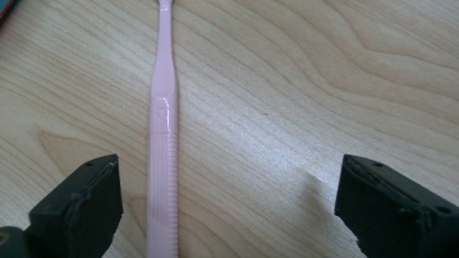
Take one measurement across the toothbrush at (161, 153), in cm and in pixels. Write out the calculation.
Real span: about 1.2 cm
Endpoints: (148, 153), (177, 153)
Span in pixels = 177 - 148 = 29 px
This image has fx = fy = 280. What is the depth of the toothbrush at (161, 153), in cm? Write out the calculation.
Depth = focal length * real span / span in pixels = 280 * 1.2 / 29 = 11.6 cm
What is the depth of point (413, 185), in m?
0.069
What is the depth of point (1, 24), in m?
0.150
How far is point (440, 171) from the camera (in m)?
0.113
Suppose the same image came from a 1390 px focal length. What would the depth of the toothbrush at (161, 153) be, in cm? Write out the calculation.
Depth = focal length * real span / span in pixels = 1390 * 1.2 / 29 = 57.5 cm
